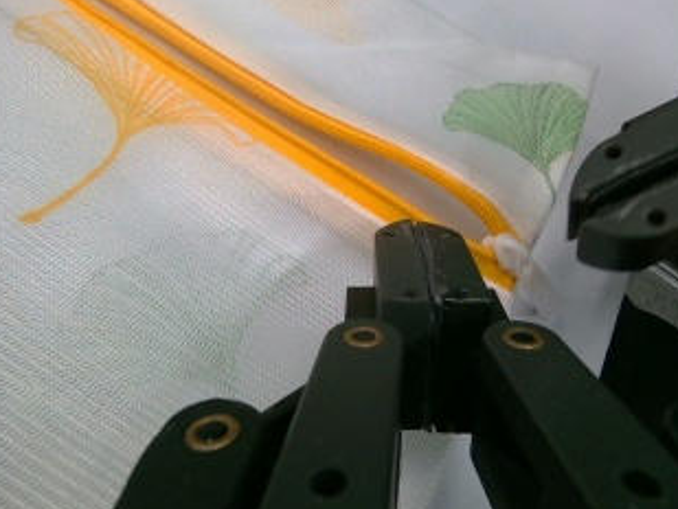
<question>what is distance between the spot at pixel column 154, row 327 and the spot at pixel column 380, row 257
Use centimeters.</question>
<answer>Straight line: 5 centimeters.</answer>
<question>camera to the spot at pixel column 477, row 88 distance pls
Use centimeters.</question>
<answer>Depth: 15 centimeters.</answer>
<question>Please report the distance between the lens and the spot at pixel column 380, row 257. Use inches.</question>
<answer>Looks like 3 inches.</answer>
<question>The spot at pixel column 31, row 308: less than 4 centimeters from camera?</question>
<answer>nope</answer>
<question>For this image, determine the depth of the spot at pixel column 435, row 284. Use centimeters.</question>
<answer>About 7 centimeters.</answer>
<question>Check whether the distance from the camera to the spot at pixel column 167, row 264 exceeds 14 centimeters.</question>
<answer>nope</answer>
